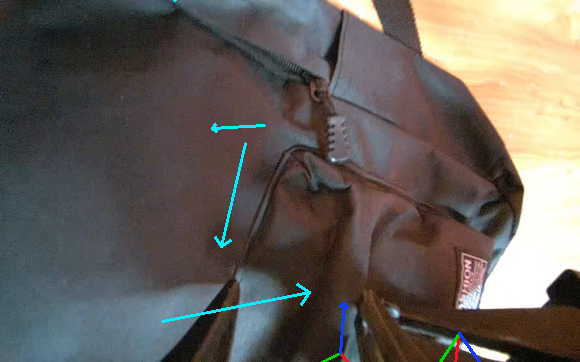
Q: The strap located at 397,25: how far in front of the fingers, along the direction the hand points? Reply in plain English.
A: Looking down the gripper's axis, the fingertips are behind the strap located at 397,25 by 4.7 inches.
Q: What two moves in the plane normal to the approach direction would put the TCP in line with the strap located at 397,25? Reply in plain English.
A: To line the gripper up with the strap located at 397,25, it should move 3.2 inches right and 4.5 inches up.
